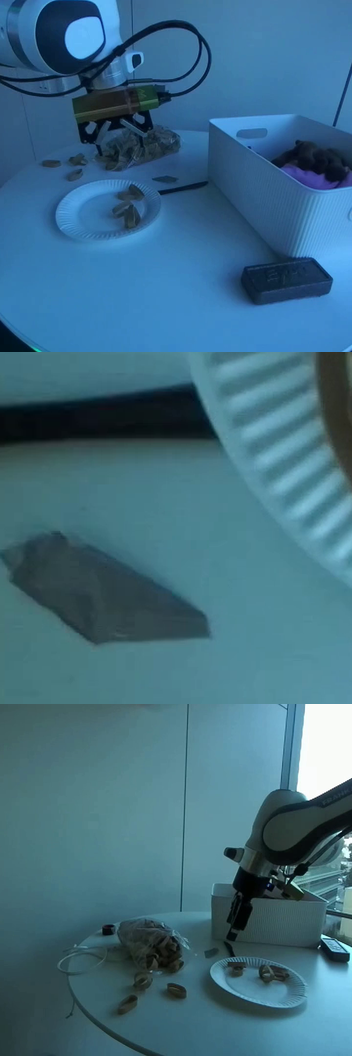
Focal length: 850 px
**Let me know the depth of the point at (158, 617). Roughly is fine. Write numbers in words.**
Thirty centimetres.

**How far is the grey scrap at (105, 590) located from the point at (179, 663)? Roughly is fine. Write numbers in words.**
Four centimetres.

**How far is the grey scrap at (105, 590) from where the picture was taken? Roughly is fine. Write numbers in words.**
Thirty centimetres.

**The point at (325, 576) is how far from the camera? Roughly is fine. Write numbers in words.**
Twenty-eight centimetres.

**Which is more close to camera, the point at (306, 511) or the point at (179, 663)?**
The point at (306, 511).

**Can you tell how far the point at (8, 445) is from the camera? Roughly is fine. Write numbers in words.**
Twenty-nine centimetres.

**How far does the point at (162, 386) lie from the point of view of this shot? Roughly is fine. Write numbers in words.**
Twenty-six centimetres.

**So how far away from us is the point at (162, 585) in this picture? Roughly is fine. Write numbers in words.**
Thirty centimetres.

